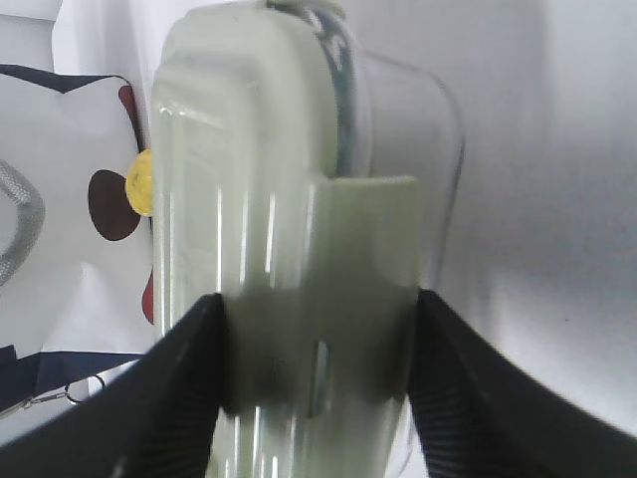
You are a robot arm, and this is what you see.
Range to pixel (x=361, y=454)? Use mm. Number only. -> 110
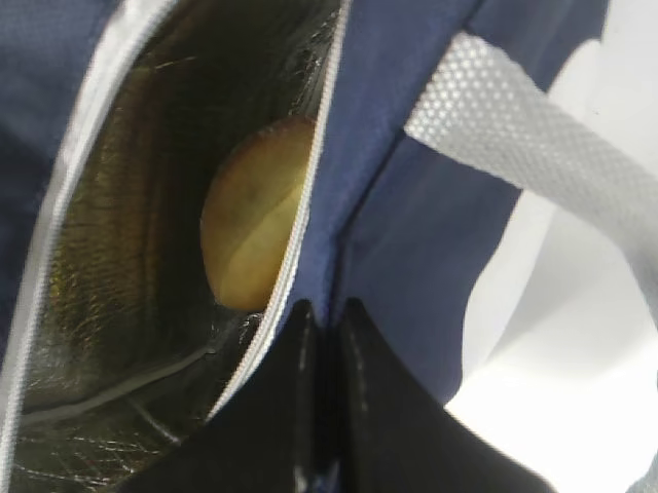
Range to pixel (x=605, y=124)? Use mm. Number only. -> 251
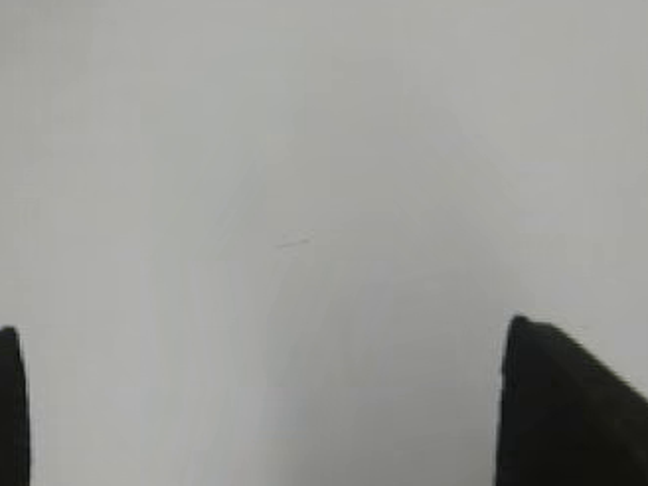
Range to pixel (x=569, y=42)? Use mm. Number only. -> 431
